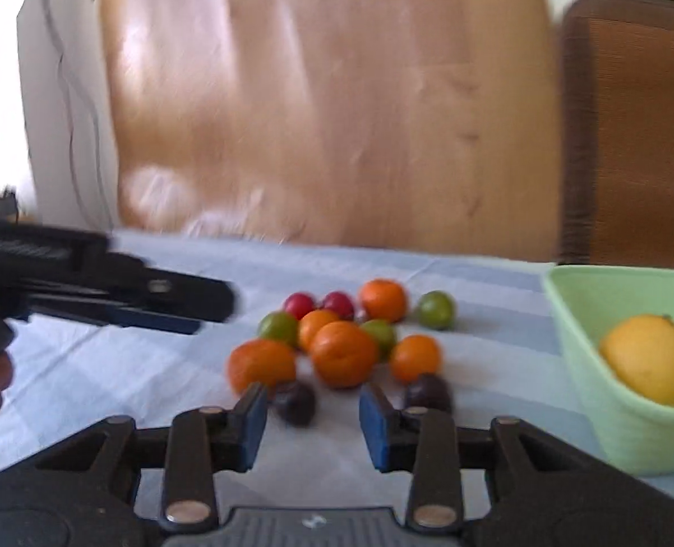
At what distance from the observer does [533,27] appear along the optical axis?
34.0 centimetres

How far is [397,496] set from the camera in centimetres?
16.8

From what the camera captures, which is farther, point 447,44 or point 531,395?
point 447,44

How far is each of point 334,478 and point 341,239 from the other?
39.9cm

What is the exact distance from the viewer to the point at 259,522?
0.052 m

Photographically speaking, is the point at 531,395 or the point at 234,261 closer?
the point at 531,395

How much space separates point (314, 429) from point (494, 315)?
18.7 centimetres

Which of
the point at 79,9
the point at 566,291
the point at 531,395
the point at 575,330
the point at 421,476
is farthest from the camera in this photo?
the point at 79,9

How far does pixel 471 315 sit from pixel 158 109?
609 mm

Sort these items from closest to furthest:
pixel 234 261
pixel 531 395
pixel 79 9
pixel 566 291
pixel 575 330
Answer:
1. pixel 575 330
2. pixel 531 395
3. pixel 566 291
4. pixel 234 261
5. pixel 79 9

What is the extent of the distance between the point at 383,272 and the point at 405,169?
131mm

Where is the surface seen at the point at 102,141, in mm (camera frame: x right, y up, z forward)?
(-480, 281, 741)

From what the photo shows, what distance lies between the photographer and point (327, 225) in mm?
556

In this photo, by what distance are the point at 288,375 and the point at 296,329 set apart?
0.060m

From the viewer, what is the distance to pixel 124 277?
0.134 m

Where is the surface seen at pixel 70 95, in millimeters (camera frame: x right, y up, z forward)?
(-546, 382, 687)

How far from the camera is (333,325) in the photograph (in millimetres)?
247

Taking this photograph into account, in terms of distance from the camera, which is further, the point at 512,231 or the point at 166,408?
the point at 512,231

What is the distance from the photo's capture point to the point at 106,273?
0.130 meters

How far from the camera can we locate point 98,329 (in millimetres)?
336

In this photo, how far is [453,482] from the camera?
0.210 feet

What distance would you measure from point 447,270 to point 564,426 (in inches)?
10.05

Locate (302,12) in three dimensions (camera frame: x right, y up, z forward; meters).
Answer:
(-0.039, 0.334, 0.458)
